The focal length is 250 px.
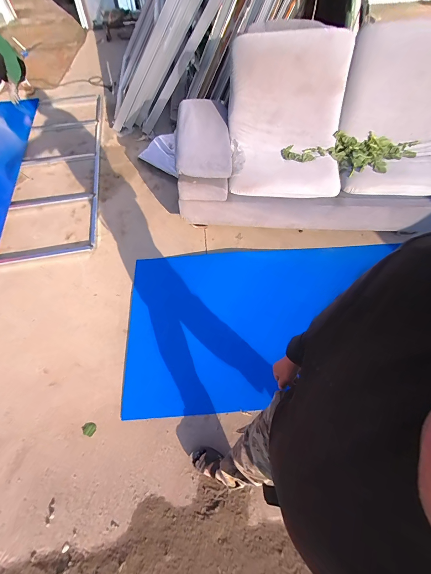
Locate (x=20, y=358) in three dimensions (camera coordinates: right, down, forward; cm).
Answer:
(-110.7, 40.5, 141.7)

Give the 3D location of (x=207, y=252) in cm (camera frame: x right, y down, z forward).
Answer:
(-5.6, -24.1, 176.6)

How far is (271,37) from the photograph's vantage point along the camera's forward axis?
1251mm

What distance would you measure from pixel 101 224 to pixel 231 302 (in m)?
1.141

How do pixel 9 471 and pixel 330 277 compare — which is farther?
pixel 330 277

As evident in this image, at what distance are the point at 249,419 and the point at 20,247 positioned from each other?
1914mm

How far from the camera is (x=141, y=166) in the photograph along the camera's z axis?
88.40 inches

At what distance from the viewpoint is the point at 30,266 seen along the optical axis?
1679 mm

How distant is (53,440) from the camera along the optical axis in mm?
1218

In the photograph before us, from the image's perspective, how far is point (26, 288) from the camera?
5.302 ft

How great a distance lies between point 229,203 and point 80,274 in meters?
1.081

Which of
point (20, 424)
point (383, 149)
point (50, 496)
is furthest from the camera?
point (383, 149)

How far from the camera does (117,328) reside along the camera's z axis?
1513mm

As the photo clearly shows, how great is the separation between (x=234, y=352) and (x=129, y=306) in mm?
722

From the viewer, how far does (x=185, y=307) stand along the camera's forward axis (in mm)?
1561

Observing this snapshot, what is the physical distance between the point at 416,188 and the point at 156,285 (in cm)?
160.0

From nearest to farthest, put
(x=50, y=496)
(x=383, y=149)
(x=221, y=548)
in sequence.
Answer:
(x=221, y=548), (x=50, y=496), (x=383, y=149)

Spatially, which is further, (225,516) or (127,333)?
(127,333)

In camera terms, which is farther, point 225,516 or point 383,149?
point 383,149

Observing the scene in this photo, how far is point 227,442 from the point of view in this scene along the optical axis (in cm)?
119.7

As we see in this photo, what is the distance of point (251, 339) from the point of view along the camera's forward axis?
1829 millimetres

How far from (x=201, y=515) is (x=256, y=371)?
66.9cm

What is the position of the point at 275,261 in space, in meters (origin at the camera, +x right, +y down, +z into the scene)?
(0.424, -0.184, 1.770)
